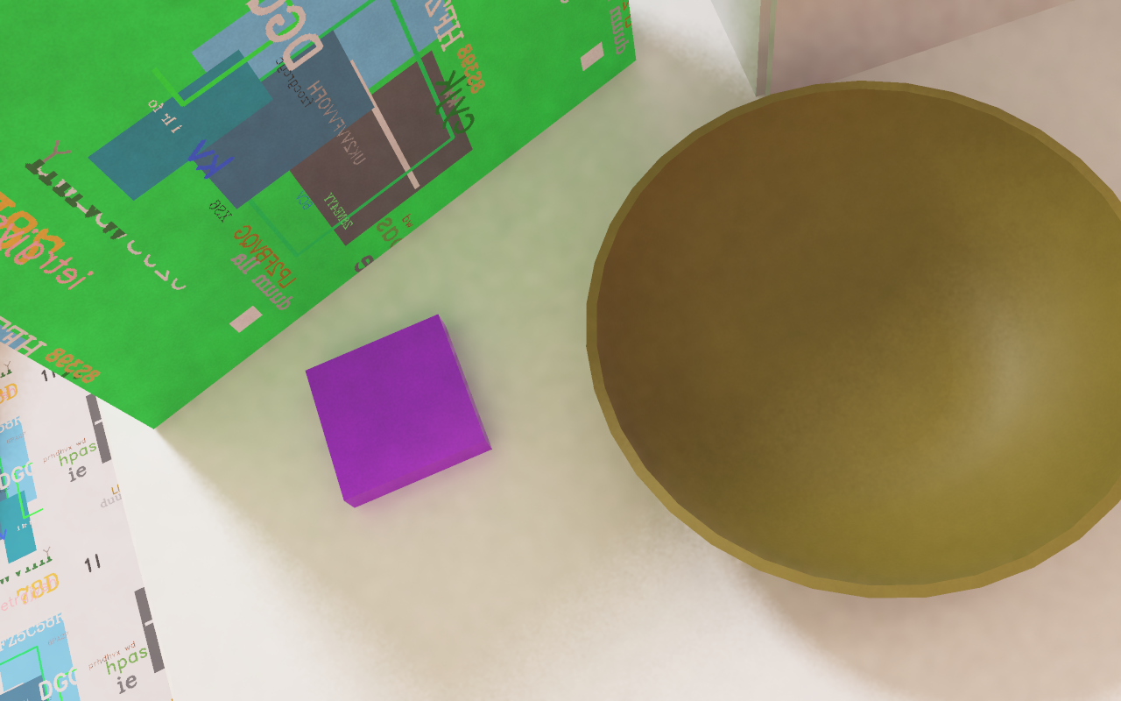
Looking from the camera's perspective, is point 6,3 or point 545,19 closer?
point 6,3

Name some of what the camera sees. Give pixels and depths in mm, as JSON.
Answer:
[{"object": "tile", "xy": [396, 411], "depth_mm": 307}]

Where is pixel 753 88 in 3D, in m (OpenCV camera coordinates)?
(0.068, -0.092, 0.342)

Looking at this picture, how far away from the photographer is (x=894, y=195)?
0.995 feet

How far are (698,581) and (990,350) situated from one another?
11.1cm

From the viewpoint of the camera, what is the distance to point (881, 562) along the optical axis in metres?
0.253

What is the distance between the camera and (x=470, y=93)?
30.9 cm

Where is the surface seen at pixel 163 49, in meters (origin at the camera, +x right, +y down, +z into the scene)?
(-0.093, -0.071, 0.227)

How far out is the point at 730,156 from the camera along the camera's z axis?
0.299 m

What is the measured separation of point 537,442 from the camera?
1.003 feet

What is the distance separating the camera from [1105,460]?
24.5 centimetres

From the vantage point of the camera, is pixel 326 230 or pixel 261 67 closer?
pixel 261 67

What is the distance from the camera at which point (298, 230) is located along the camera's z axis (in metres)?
0.303

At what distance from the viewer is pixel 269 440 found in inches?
12.62

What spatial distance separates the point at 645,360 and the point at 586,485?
0.142 feet

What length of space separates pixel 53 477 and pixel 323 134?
3.775ft

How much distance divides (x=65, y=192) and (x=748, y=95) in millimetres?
222

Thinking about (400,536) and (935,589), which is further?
(400,536)
